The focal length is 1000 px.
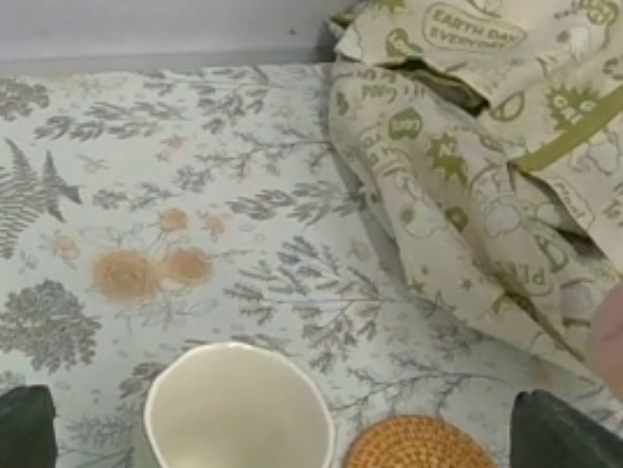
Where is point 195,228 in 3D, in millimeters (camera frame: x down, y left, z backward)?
(-3, 76, -647)

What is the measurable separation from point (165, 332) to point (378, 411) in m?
0.135

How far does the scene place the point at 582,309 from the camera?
629 mm

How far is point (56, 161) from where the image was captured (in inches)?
25.69

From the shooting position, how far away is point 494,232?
633 millimetres

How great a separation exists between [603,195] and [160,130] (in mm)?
309

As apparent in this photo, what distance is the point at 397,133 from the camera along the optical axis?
69.1 cm

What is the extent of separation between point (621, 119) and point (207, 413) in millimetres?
413

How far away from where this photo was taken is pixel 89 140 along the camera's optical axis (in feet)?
2.199

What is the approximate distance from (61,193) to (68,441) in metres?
0.176

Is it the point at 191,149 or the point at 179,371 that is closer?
the point at 179,371

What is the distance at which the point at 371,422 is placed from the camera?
0.584 meters

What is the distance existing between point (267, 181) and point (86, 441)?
0.237 metres

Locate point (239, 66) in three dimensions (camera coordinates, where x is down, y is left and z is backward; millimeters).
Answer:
(-126, 55, -764)

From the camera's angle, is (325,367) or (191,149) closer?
(325,367)

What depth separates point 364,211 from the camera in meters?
0.696

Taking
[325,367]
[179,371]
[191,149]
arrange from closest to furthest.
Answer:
[179,371], [325,367], [191,149]

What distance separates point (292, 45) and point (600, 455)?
713 millimetres

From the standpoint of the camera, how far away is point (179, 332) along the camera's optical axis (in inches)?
23.20

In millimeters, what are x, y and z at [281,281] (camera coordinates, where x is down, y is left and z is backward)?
(31, 20, -637)

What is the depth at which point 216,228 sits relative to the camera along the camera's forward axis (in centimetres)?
65.1

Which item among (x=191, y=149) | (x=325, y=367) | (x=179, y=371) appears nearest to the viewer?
(x=179, y=371)
